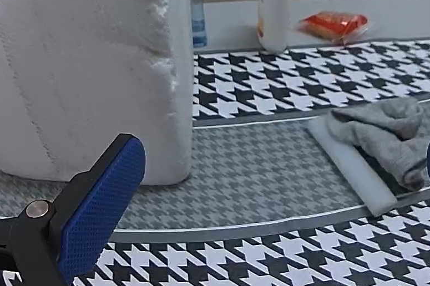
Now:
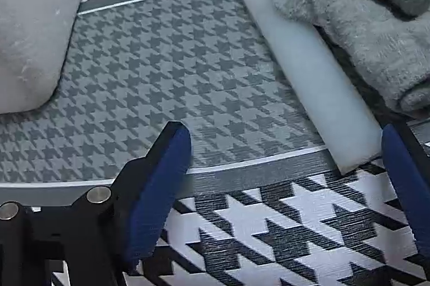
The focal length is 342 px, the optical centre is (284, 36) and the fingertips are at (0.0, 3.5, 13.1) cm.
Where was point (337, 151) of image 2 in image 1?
[372, 206]
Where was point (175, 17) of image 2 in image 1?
[266, 138]
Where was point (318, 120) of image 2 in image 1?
[360, 192]
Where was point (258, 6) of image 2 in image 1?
[320, 134]
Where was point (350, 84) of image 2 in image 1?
[377, 175]
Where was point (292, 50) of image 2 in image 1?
[344, 158]
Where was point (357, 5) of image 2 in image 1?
[379, 133]
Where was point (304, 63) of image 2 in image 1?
[351, 165]
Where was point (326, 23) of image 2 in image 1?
[363, 143]
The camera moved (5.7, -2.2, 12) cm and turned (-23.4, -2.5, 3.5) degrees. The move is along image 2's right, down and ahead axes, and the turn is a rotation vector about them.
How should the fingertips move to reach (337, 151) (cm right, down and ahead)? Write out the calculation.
In image 1: (372, 206)
Lens distortion: too large to triangulate
Estimated depth ≈ 12.0 cm
Right of the camera ≈ 1.9 cm
Down from the camera ≈ 4.2 cm
From the fingertips = (right, down, depth) − fingertips = (1.9, 4.2, 12.0) − (0.0, 3.5, 13.1) = (1.9, 0.7, -1.1) cm
Between the fingers? yes
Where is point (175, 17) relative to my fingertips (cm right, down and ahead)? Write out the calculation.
In image 1: (266, 138)
Lens distortion: small
With the camera's turn undone = (266, 138) rotated by (23.4, 2.5, -3.5) degrees = (283, -4)
Parallax in x = 283 − 175 = 108 px
Pixels from centre = 283 − 284 = -1 px
Depth = (focal length × move right − pixels from centre × move ahead) ÷ parallax = (342 × 5.7 − (-1) × 12) ÷ 108 = (1949.4 − (-12)) ÷ 108 = 1961.4 ÷ 108 = 18.2 cm
Right of the camera ≈ -6.0 cm
Down from the camera ≈ -1.0 cm
From the fingertips = (right, down, depth) − fingertips = (-6.0, -1.0, 18.2) − (0.0, 3.5, 13.1) = (-6.0, -4.5, 5.1) cm
Between the fingers? no
